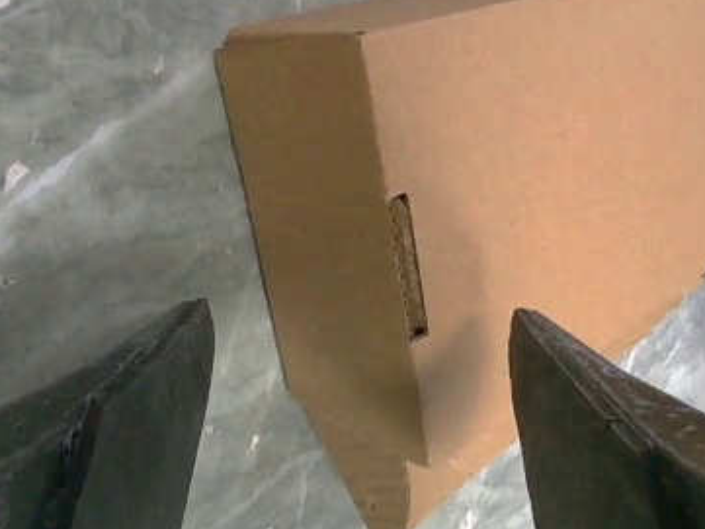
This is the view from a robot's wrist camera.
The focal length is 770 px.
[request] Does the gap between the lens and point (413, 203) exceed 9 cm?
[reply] yes
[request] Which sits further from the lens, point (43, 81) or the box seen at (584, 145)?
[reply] box seen at (584, 145)
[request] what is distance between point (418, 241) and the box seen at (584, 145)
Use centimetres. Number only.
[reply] 5.7
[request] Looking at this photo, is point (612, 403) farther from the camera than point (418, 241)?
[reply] no
